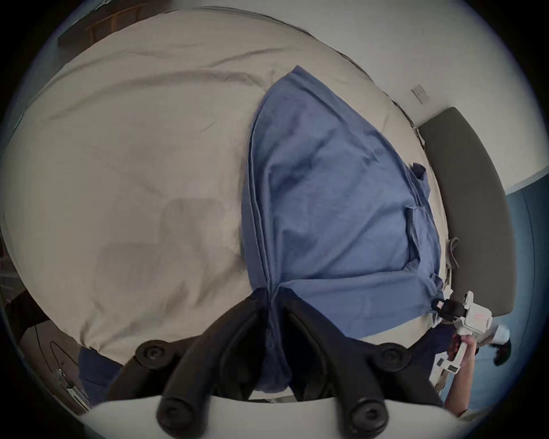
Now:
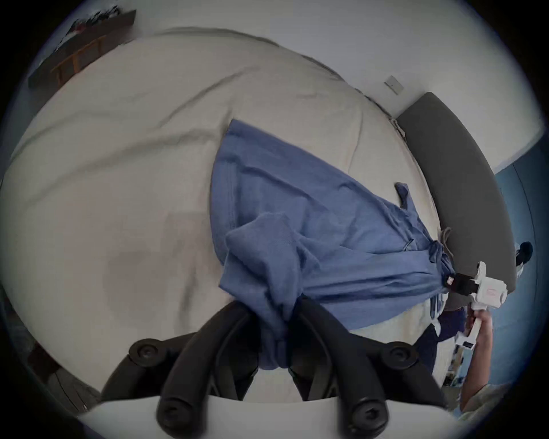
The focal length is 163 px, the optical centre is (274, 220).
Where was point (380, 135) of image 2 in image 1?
[403, 133]
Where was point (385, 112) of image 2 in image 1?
[409, 119]
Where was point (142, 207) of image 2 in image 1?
[185, 113]
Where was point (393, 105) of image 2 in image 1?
[417, 114]
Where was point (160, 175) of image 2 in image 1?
[208, 96]
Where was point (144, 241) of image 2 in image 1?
[179, 139]
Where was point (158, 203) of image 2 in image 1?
[202, 113]
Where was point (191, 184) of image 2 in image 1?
[237, 107]
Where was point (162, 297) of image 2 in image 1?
[181, 193]
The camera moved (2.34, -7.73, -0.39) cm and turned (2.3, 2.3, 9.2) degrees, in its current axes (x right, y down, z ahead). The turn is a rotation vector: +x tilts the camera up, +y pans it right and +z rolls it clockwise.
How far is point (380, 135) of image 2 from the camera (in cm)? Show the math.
Same point in image 1: (403, 133)
Lens distortion: too large to triangulate
Estimated depth ≈ 54.8 cm
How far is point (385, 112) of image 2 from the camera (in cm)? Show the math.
Same point in image 1: (409, 119)
Lens distortion: too large to triangulate
Estimated depth ≈ 95.7 cm
